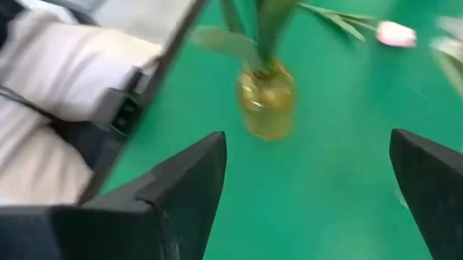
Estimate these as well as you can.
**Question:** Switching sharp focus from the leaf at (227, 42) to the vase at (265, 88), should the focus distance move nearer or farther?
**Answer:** farther

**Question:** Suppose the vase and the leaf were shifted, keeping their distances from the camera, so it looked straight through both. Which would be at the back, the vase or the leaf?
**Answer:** the vase

